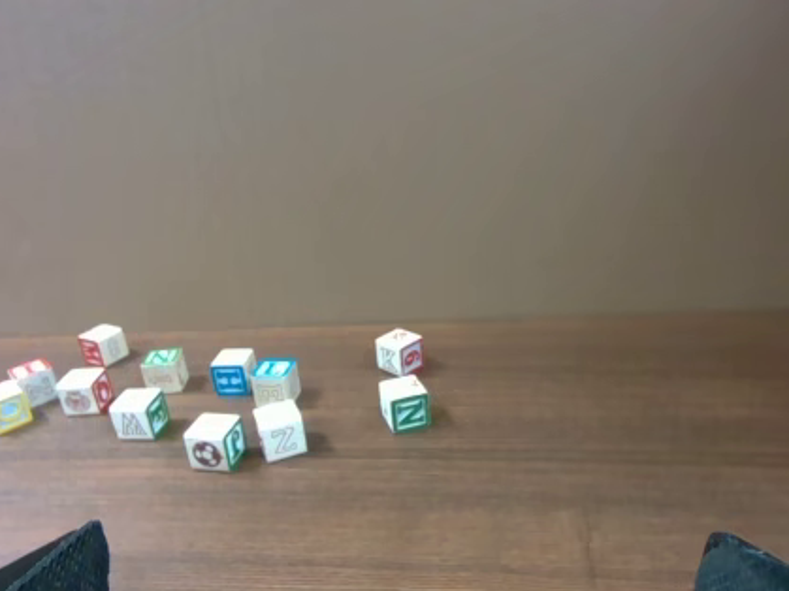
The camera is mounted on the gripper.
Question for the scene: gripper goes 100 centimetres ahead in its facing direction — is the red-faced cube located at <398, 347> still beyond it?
No.
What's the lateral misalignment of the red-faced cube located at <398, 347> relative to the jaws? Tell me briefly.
It comes to 0.7 centimetres left.
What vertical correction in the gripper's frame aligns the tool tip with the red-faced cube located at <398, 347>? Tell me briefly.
Move 15.3 centimetres down.
